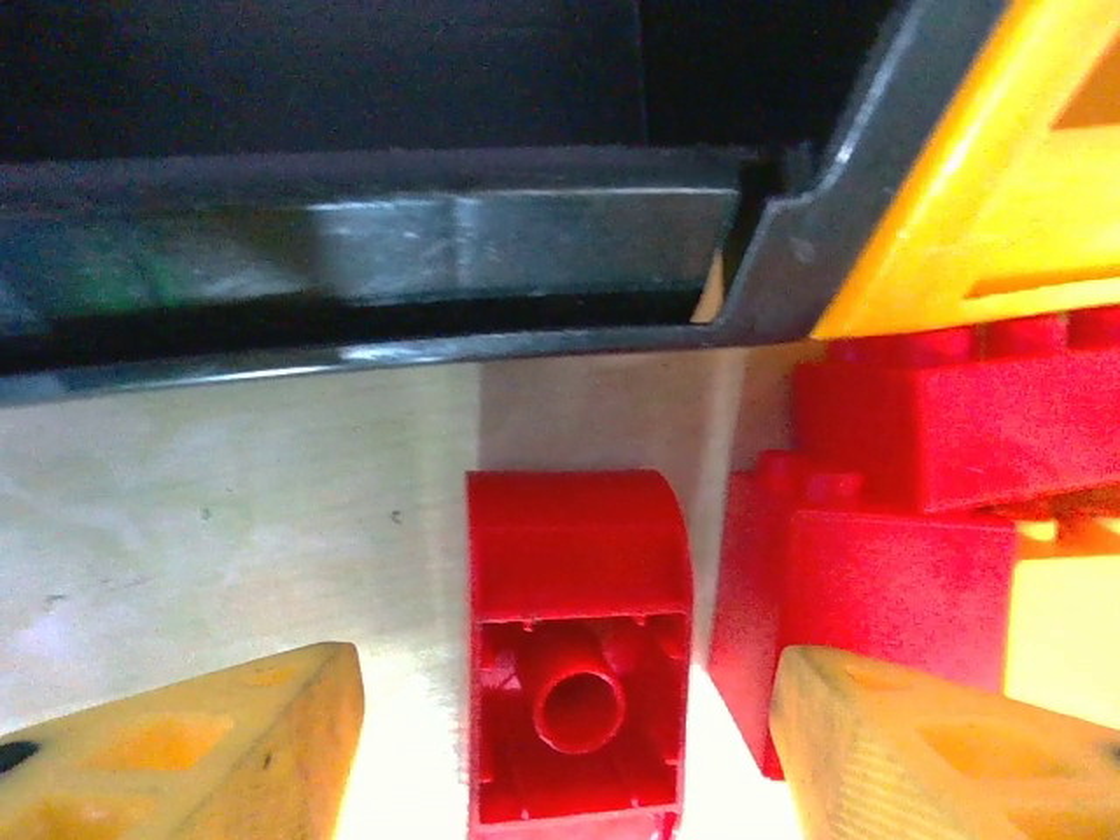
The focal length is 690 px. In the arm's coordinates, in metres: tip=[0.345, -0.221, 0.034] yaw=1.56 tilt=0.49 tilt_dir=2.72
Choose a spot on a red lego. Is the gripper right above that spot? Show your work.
Red lego: pixel (578, 650)
Going straight down, the gripper lands at: (567, 634)
Error right in the picture ≈ 0.002 m
Error up in the picture ≈ -0.003 m
Picture right, in the arm's axes = (cos(yaw), sin(yaw)) = (cos(1.56), sin(1.56)) = (0.011, 1.000)
Picture up, in the arm's axes = (-sin(yaw), cos(yaw)) = (-1.000, 0.011)
Move = error right * picture right + error up * picture up = 0.002 * (0.011, 1.000) + (-0.003) * (-1.000, 0.011) = (0.003, 0.002) m
Goal = tip + move = (0.345, -0.221) + (0.003, 0.002) = (0.348, -0.219) m
Distance to move = sqrt(0.003^2 + 0.002^2) = 0.004 m
Lined up (within 0.02 m)? 0.004 < 0.02, so yes
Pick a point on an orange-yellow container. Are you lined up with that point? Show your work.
Orange-yellow container: pixel (998, 195)
Going straight down, the gripper lands at: (567, 634)
Error right in the picture ≈ 0.038 m
Error up in the picture ≈ 0.055 m
Picture right, in the arm's axes = (cos(yaw), sin(yaw)) = (cos(1.56), sin(1.56)) = (0.011, 1.000)
Picture up, in the arm's axes = (-sin(yaw), cos(yaw)) = (-1.000, 0.011)
Move = error right * picture right + error up * picture up = 0.038 * (0.011, 1.000) + 0.055 * (-1.000, 0.011) = (-0.055, 0.039) m
Goal = tip + move = (0.345, -0.221) + (-0.055, 0.039) = (0.290, -0.182) m
Distance to move = sqrt((-0.055)^2 + 0.039^2) = 0.067 m
Lined up (within 0.02 m)? 0.067 >= 0.02, so no
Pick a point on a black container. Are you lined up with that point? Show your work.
Black container: pixel (440, 245)
Going straight down, the gripper lands at: (567, 634)
Error right in the picture ≈ -0.019 m
Error up in the picture ≈ 0.049 m
Picture right, in the arm's axes = (cos(yaw), sin(yaw)) = (cos(1.56), sin(1.56)) = (0.011, 1.000)
Picture up, in the arm's axes = (-sin(yaw), cos(yaw)) = (-1.000, 0.011)
Move = error right * picture right + error up * picture up = -0.019 * (0.011, 1.000) + 0.049 * (-1.000, 0.011) = (-0.049, -0.018) m
Goal = tip + move = (0.345, -0.221) + (-0.049, -0.018) = (0.296, -0.239) m
Distance to move = sqrt((-0.049)^2 + (-0.018)^2) = 0.052 m
Lined up (within 0.02 m)? 0.052 >= 0.02, so no
